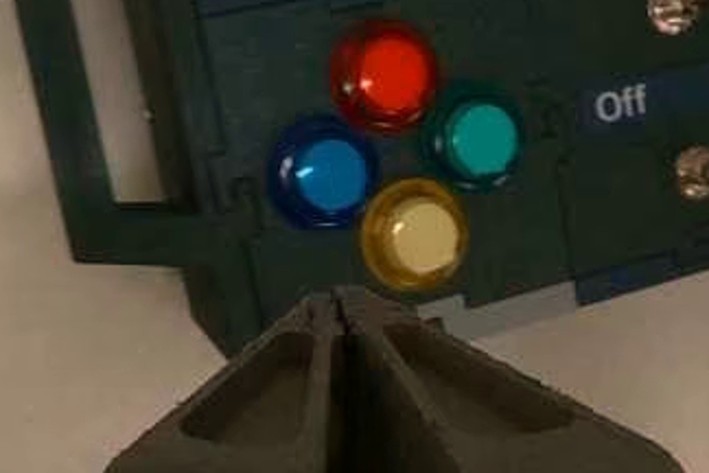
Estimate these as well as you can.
Hey, how wide's the yellow button at [414, 237]?
(A) 0.6 centimeters
(B) 3.1 centimeters
(C) 6.8 centimeters
(D) 1.4 centimeters
=> B
How far away does the yellow button at [414, 237] sit from the point where this was shot?
(A) 26.9 centimeters
(B) 14.9 centimeters
=> A
How far from the camera would you say the blue button at [322, 174] is?
(A) 26.1 centimeters
(B) 7.2 centimeters
(C) 13.7 centimeters
(D) 49.5 centimeters
=> A
